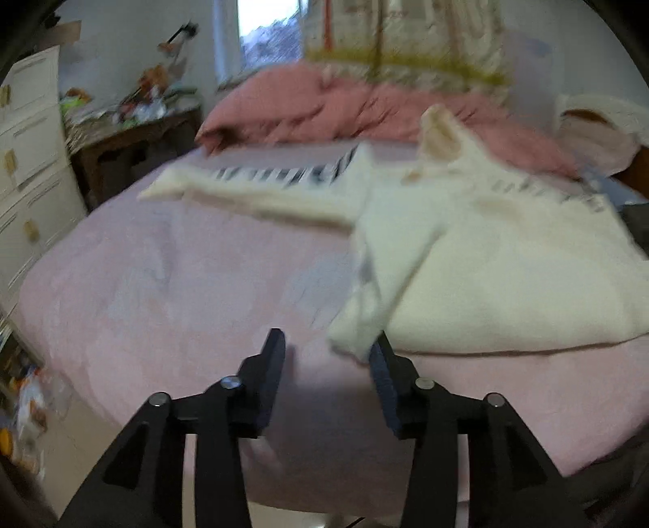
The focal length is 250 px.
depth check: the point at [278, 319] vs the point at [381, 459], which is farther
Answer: the point at [278, 319]
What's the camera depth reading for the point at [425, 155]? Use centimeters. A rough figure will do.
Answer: ~49 cm
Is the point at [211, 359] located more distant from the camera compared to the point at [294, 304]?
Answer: no
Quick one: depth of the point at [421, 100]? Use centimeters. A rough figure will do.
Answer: ~68 cm
